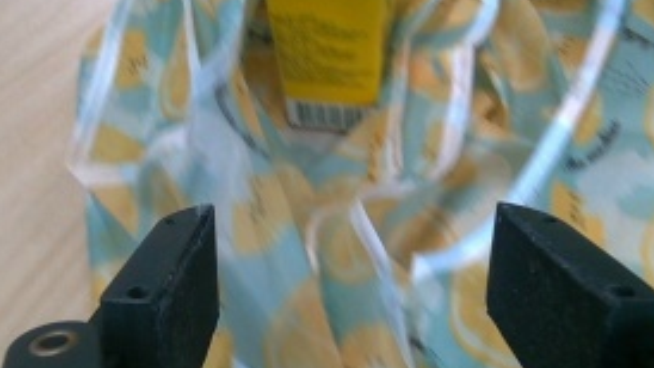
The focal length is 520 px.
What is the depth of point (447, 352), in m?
0.176
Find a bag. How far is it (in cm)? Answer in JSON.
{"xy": [461, 321], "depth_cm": 17.9}
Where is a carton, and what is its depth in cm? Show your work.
Position in the image: (328, 22)
Edges: (270, 31), (387, 31)
Span in the image = 387 − 270 = 117 px
Actual span ≈ 4.1 cm
Distance from the camera = focal length × actual span / span in the image = 520 × 4.1 / 117 = 18.2 cm
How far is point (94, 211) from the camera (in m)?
0.211
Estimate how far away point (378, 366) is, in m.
0.173
